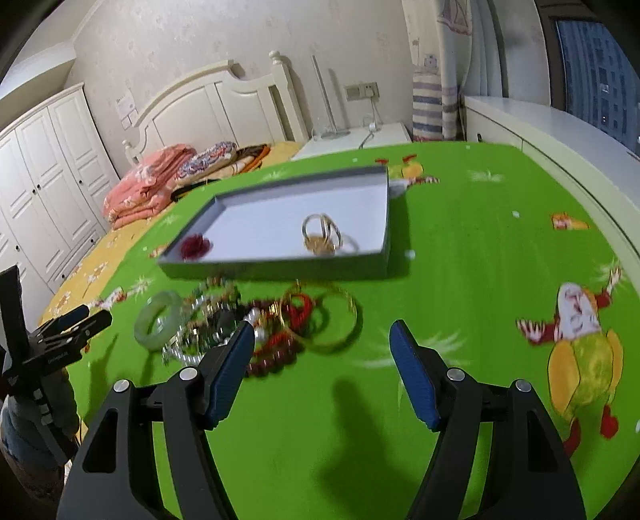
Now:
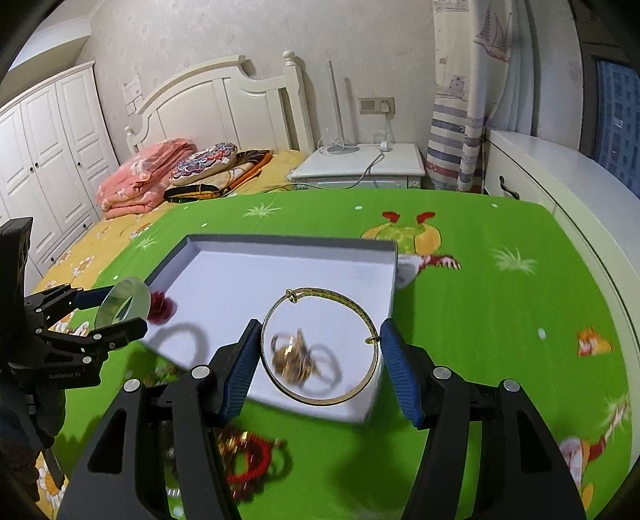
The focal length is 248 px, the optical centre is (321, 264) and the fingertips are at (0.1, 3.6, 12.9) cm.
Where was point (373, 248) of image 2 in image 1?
[369, 174]
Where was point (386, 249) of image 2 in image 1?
[379, 172]
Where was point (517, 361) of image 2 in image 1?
[500, 235]
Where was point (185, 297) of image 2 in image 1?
[217, 240]
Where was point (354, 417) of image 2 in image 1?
[372, 253]
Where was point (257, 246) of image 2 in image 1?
[276, 191]
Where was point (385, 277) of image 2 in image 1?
[380, 194]
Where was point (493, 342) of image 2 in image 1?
[476, 223]
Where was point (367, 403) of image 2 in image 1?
[381, 244]
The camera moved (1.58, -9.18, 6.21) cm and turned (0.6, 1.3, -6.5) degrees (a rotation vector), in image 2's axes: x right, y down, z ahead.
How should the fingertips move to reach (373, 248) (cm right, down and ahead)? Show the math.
Same point in image 1: (369, 174)
Lens distortion: too large to triangulate
Estimated depth: about 24.8 cm
Right of the camera = (x - centre x) * depth / focal length = (373 - 321) * 24.8 / 248 = 5.2 cm
Down from the camera = (y - centre y) * depth / focal length = (248 - 264) * 24.8 / 248 = -1.6 cm
From the fingertips = (right, down, depth) - fingertips = (5.2, -1.6, 24.8) - (0.1, 3.6, 12.9) = (5.1, -5.2, 11.9) cm
Between the fingers? no
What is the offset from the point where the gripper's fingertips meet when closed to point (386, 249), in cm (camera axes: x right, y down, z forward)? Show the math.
Same point in image 1: (379, 172)
Lens distortion: too large to triangulate
Estimated depth: about 24.3 cm
Right of the camera: about 6.5 cm
Down from the camera: about -1.6 cm
From the fingertips = (right, down, depth) - fingertips = (6.5, -1.6, 24.3) - (0.1, 3.6, 12.9) = (6.4, -5.2, 11.4) cm
Between the fingers? no
